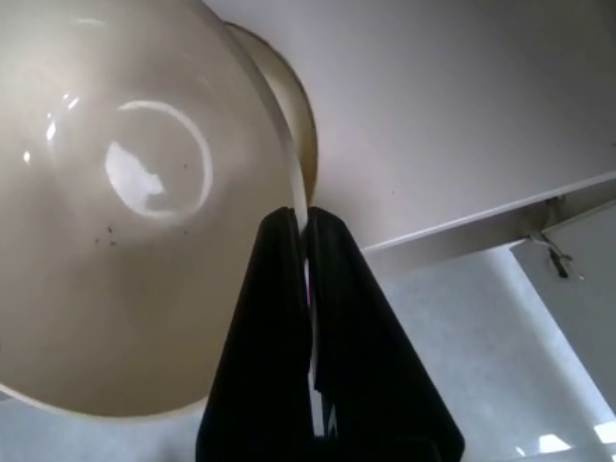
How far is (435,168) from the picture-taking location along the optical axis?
0.22 meters

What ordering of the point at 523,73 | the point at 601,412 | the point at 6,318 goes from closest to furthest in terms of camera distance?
the point at 6,318 → the point at 523,73 → the point at 601,412

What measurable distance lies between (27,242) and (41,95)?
60mm

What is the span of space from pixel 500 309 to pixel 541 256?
0.519 feet

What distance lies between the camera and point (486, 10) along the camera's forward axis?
0.23 metres

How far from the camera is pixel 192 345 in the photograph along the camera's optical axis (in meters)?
0.17

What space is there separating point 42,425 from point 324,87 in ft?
2.41

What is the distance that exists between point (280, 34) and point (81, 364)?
18.7 cm

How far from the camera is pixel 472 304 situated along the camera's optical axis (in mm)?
569

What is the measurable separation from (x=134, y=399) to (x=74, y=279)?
2.37 inches

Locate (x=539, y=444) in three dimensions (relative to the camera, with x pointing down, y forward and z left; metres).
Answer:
(0.242, 0.541, -0.260)

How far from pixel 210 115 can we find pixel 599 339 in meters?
0.35

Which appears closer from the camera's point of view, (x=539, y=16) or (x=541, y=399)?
(x=539, y=16)

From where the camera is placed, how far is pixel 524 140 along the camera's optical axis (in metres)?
0.21

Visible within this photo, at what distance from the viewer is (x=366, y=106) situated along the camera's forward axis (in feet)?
0.77

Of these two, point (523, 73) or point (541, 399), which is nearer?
point (523, 73)

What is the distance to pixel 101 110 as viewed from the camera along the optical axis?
0.18 meters

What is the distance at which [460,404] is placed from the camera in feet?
1.84

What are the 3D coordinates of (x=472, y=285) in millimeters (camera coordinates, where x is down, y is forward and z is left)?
(66, 572, -196)

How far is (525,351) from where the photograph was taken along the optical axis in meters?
0.55

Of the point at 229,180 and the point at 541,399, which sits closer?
the point at 229,180

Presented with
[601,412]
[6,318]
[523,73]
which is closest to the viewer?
[6,318]

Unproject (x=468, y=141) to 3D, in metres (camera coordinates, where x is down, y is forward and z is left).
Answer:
(-0.041, 0.221, -0.074)
